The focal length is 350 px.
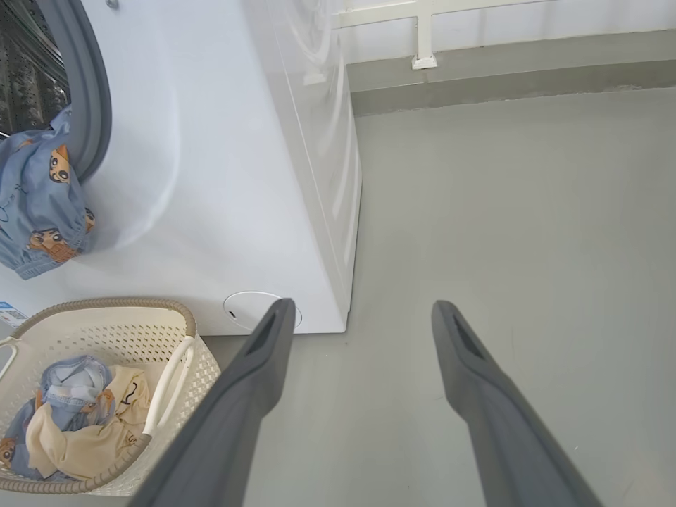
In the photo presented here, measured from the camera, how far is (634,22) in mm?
898

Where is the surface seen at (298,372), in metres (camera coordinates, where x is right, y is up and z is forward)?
(-0.054, -0.166, 0.484)

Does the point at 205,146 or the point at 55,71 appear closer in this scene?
the point at 205,146

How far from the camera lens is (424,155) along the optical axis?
78.2 cm

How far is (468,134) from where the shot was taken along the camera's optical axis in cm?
81.1

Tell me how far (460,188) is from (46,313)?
70.4cm

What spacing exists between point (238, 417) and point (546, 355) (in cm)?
46.8

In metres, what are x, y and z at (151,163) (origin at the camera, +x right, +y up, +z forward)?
(-0.172, 0.083, 0.324)

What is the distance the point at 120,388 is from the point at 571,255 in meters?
0.677

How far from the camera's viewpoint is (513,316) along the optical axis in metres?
0.469

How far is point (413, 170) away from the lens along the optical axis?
75.1 cm

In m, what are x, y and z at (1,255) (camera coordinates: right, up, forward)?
(-0.333, -0.002, 0.343)

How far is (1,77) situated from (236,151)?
0.489 meters

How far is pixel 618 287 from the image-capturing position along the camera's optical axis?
0.462m

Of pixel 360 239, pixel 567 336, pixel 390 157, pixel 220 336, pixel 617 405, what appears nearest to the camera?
pixel 617 405

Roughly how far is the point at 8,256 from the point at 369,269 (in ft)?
1.479

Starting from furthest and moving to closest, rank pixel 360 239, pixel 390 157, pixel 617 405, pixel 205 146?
pixel 390 157 → pixel 360 239 → pixel 617 405 → pixel 205 146

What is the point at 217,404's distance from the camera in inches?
2.46

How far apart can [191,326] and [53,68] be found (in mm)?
518

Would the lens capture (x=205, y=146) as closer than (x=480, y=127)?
Yes

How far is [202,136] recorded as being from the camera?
0.282 m

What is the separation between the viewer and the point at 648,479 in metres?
0.315

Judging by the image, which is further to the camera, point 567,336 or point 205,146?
point 567,336
